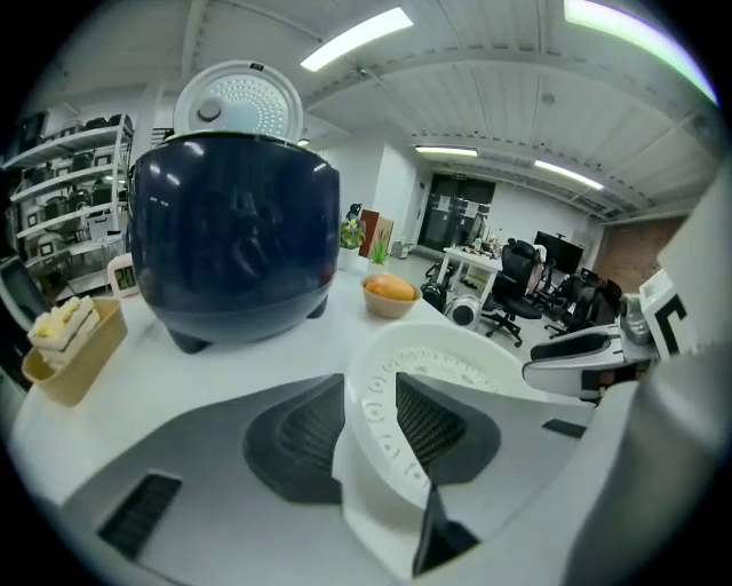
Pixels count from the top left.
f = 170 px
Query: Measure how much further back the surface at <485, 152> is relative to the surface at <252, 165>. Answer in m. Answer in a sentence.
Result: Depth-wise, the surface at <485, 152> exceeds the surface at <252, 165> by 2.45 m.
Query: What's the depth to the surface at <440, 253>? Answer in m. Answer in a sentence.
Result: The scene depth at the surface at <440, 253> is 4.83 m.
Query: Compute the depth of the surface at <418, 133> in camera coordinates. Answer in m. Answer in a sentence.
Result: In this image, the depth of the surface at <418, 133> is roughly 2.69 m.
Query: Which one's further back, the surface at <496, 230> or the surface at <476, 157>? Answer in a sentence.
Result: Of the surface at <496, 230> and the surface at <476, 157>, the one with the larger depth is the surface at <496, 230>.
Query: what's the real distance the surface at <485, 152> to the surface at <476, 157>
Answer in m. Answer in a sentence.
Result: distance from the surface at <485, 152> to the surface at <476, 157> is roughly 0.28 m
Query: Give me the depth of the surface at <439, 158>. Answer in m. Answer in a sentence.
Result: The depth of the surface at <439, 158> is 3.38 m.
